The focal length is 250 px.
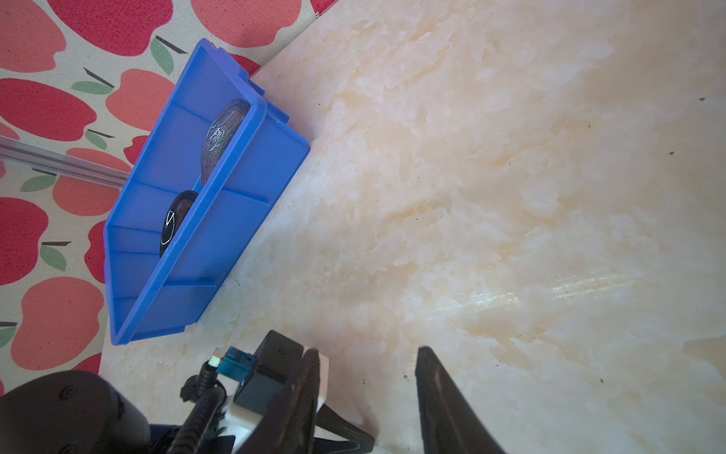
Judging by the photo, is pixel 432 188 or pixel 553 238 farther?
pixel 432 188

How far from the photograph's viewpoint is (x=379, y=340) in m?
0.245

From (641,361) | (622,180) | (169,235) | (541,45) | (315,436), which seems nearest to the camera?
(641,361)

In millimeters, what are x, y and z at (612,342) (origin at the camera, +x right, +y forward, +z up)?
(157, 162, -75)

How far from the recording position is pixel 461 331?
0.209 m

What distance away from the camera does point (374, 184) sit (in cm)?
28.6

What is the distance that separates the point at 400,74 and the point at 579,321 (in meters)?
0.276

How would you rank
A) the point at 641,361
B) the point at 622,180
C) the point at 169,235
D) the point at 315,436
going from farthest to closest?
the point at 169,235, the point at 315,436, the point at 622,180, the point at 641,361

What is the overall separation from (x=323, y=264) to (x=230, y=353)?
0.157 m

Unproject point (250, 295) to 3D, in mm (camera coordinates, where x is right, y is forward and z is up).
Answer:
(-164, 358, -103)

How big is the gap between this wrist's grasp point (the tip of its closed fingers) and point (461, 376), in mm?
149

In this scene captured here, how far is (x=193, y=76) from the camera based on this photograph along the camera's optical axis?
402mm

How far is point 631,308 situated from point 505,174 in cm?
11.5

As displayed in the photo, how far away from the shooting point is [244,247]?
1.262 feet

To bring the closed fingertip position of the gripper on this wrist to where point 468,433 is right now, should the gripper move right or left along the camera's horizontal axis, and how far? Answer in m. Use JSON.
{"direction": "right", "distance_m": 0.024}

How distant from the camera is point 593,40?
0.664 ft

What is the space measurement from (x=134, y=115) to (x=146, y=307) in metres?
0.484

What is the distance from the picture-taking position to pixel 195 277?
1.168ft

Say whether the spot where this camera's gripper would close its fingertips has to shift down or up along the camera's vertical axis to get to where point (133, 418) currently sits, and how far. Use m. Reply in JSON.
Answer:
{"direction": "down", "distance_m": 0.052}

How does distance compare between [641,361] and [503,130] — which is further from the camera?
[503,130]

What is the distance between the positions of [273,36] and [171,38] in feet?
0.581

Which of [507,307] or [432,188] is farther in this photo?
[432,188]

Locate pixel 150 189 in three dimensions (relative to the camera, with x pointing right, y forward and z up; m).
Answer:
(-0.393, 0.460, 0.047)

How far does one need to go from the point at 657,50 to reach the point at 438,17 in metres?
0.193

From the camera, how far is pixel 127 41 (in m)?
0.446

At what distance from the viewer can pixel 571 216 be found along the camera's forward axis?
0.187 m

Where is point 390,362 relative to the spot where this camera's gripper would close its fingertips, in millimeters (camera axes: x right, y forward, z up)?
(23, 141, -75)
